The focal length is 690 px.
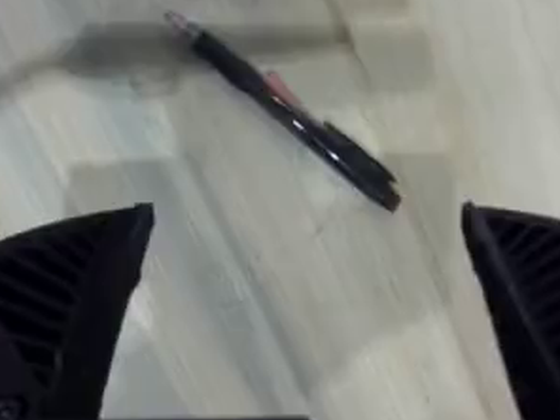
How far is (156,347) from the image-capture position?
1.175 ft

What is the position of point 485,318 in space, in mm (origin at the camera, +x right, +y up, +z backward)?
(113, -60, -383)

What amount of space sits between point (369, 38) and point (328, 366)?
17.4cm

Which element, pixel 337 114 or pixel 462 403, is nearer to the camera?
pixel 337 114

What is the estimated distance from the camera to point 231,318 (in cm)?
35.9

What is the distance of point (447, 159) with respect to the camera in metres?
0.351

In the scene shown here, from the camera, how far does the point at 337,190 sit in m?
0.347

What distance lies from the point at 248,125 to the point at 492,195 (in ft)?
0.442

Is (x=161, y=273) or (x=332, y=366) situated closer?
(x=161, y=273)

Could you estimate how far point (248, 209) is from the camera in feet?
1.124

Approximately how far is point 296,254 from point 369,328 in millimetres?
60

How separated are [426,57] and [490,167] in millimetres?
69

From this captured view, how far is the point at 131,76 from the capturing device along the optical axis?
0.315 metres

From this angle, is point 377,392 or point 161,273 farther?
point 377,392

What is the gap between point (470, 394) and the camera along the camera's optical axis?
0.396 meters

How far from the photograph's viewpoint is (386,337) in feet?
1.237

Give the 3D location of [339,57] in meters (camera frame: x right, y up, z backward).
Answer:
(0.029, 0.073, -0.326)

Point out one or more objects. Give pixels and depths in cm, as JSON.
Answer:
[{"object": "pen", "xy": [294, 116], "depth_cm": 32.7}]
